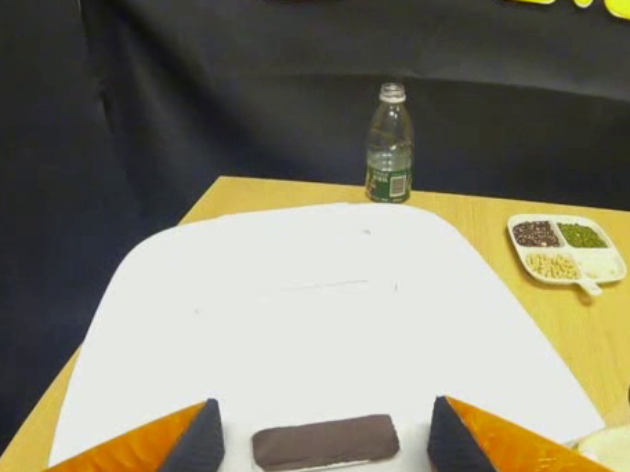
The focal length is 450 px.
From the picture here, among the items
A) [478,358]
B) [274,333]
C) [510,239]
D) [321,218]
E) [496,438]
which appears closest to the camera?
[496,438]

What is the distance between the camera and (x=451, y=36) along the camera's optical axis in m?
0.65

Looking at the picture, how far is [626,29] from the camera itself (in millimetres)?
551

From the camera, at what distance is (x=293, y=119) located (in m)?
0.79

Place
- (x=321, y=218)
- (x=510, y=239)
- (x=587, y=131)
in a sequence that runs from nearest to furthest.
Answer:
1. (x=321, y=218)
2. (x=510, y=239)
3. (x=587, y=131)

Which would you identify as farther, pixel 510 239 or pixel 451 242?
pixel 510 239

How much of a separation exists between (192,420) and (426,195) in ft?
2.14

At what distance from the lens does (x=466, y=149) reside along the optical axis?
75.9 centimetres

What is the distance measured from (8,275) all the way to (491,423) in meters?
0.84

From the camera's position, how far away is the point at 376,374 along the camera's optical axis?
0.19 m

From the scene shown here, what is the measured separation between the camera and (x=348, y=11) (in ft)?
2.17

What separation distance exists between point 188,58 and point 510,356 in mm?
779

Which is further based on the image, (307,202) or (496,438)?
(307,202)

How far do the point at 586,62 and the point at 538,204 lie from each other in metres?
0.31

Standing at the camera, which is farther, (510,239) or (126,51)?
(126,51)

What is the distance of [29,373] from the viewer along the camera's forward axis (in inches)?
29.22

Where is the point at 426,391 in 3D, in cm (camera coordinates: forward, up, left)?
(17.1, -7.5, -4.6)

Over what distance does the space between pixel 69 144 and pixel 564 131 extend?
0.92 meters

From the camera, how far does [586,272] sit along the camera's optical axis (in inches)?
19.75

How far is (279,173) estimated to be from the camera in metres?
0.87

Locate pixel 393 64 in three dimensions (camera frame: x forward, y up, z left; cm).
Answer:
(70.0, 33.8, -13.1)

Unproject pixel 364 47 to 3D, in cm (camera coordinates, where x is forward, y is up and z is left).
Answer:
(69.4, 37.0, -8.0)

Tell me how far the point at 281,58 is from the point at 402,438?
0.74 metres
